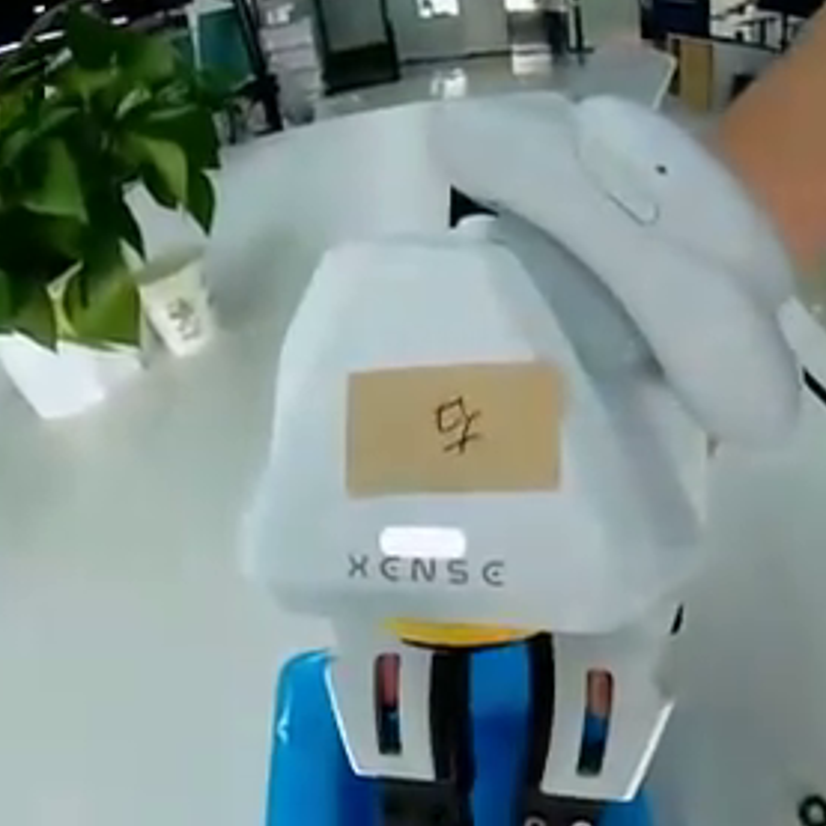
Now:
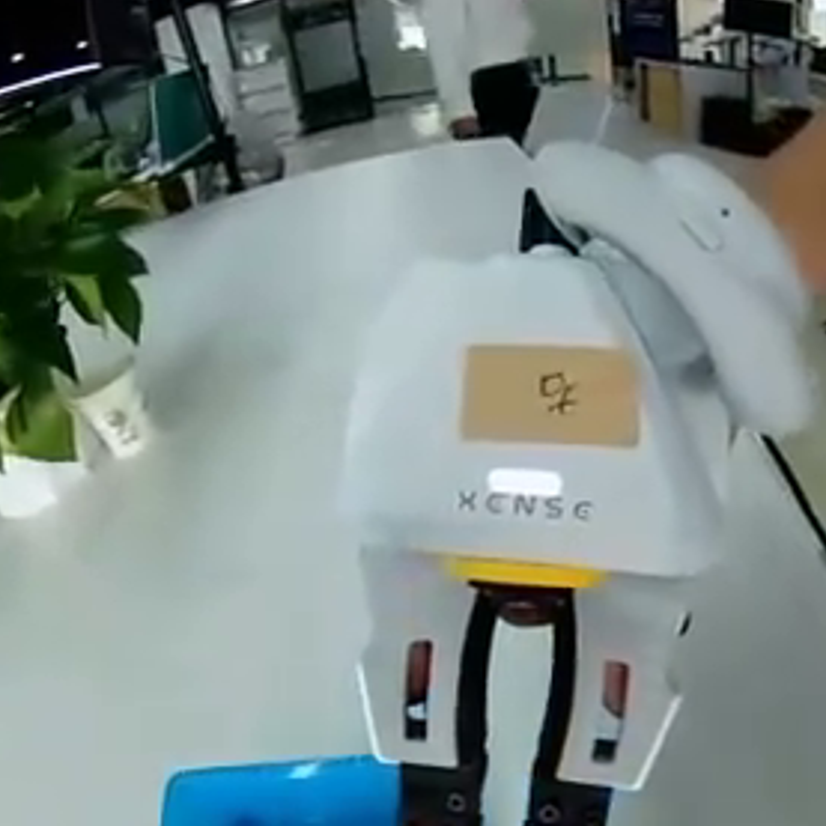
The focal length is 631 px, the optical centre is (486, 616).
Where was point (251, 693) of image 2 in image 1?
hidden
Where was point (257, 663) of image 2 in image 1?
hidden
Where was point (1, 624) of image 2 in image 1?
[38, 524]
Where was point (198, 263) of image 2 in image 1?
[242, 190]
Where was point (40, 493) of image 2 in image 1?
[87, 389]
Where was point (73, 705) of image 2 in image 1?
[128, 603]
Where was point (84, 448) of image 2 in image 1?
[146, 335]
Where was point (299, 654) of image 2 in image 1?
hidden
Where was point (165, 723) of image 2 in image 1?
[248, 617]
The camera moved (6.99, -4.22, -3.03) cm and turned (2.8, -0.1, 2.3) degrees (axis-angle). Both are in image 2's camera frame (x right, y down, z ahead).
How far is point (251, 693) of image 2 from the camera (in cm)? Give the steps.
Match in image 1: hidden, so can't triangulate
Depth by eye ≈ 34.0 cm
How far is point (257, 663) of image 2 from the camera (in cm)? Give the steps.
Match in image 1: hidden, so can't triangulate
Depth by eye ≈ 35.3 cm
